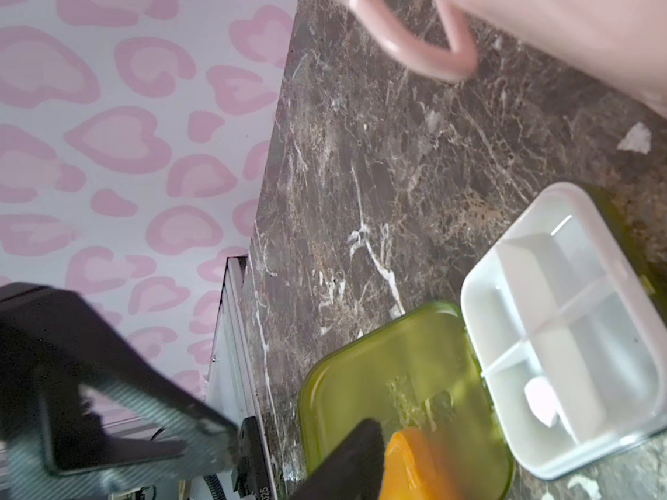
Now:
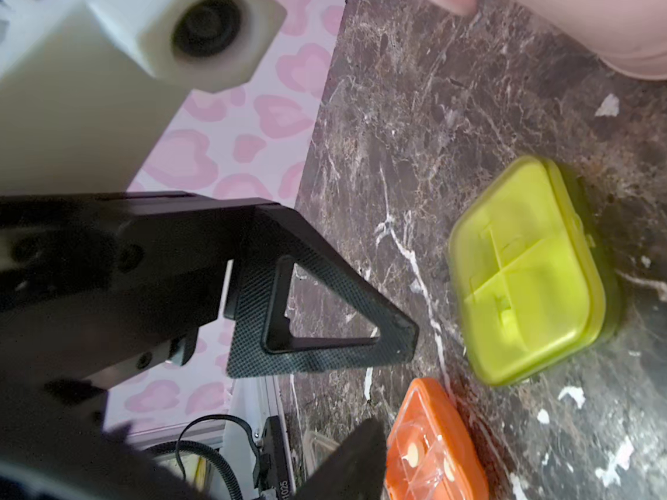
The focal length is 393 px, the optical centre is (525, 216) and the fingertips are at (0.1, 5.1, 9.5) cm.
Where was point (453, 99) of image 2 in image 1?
[435, 97]
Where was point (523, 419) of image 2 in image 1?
[524, 498]
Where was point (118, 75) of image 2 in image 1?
out of view
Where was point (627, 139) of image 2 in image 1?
[661, 187]
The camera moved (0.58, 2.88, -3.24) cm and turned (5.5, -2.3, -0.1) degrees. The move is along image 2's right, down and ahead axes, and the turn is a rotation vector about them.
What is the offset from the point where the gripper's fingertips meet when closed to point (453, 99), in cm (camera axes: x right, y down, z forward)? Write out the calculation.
Same point in image 1: (435, 97)
Lens distortion: small
Corrected for the turn = (435, 97) rotated by (-5.5, 2.3, 0.1) degrees = (454, 138)
Parallax in y = 138 - 99 = 39 px
Pixels from centre = 138 - 216 = -78 px
Depth = (focal length × move down - pixels from centre × move ahead) / parallax = (393 × 2.88 - (-78) × (-3.24)) / 39 = (1131.84 - 252.72) / 39 = 879.12 / 39 = 22.5 cm
Right of the camera ≈ -4.1 cm
Down from the camera ≈ -6.3 cm
Offset = (right, down, depth) - fingertips = (-4.1, -6.3, 22.5) - (0.1, 5.1, 9.5) = (-4.2, -11.4, 13.0) cm
If I closed now, would that point be between the fingertips? no
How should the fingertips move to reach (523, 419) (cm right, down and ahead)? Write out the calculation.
Same point in image 1: (524, 498)
Lens distortion: small
Corrected for the turn = (524, 498) rotated by (-5.5, 2.3, 0.1) degrees = (540, 560)
Parallax in y = 560 - 419 = 141 px
Pixels from centre = 560 - 216 = 344 px
Depth = (focal length × move down - pixels from centre × move ahead) / parallax = (393 × 2.88 - 344 × (-3.24)) / 141 = (1131.84 - (-1114.56)) / 141 = 2246.4 / 141 = 15.9 cm
Right of the camera ≈ -0.1 cm
Down from the camera ≈ 7.7 cm
Offset = (right, down, depth) - fingertips = (-0.1, 7.7, 15.9) - (0.1, 5.1, 9.5) = (-0.2, 2.6, 6.4) cm
If I closed now, would that point be between the fingertips? no
